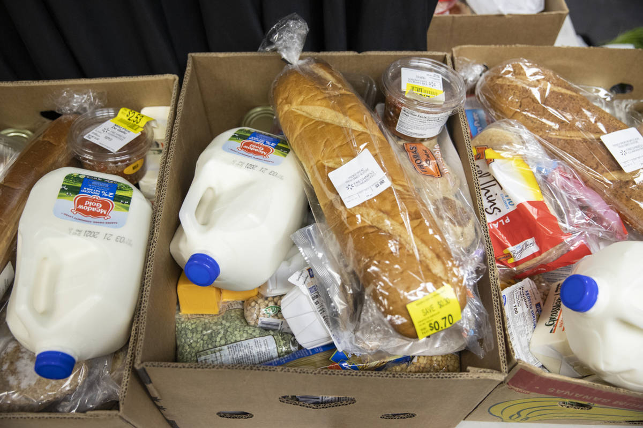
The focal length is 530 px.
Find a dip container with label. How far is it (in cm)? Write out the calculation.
Position in the image: (106, 157)
Edge pixels: (70, 128), (147, 166)
Apparent span = sqrt((147 - 70)^2 + (166 - 128)^2) = 86 px
Physical span: about 11.2 cm
Depth = focal length * physical span / apparent span = 530 * 11.2 / 86 = 69.0 cm
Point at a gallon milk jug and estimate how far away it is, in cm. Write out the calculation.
Position in the image: (77, 267)
Edge pixels: (54, 377), (97, 173)
Apparent span = sqrt((97 - 54)^2 + (377 - 173)^2) = 208 px
Physical span: about 22.0 cm
Depth = focal length * physical span / apparent span = 530 * 22.0 / 208 = 56.1 cm
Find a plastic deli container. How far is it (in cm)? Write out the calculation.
Position in the image: (420, 97)
Edge pixels: (395, 135), (442, 63)
Apparent span = sqrt((442 - 395)^2 + (135 - 63)^2) = 86 px
Physical span: about 11.2 cm
Depth = focal length * physical span / apparent span = 530 * 11.2 / 86 = 69.0 cm
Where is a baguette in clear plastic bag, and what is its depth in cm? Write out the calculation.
Position in the image: (372, 212)
Edge pixels: (277, 25), (447, 351)
Apparent span = sqrt((447 - 277)^2 + (351 - 25)^2) = 368 px
Physical span: about 41.2 cm
Depth = focal length * physical span / apparent span = 530 * 41.2 / 368 = 59.3 cm
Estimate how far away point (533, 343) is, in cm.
63.1
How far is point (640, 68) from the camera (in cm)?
84.6
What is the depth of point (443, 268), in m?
0.56
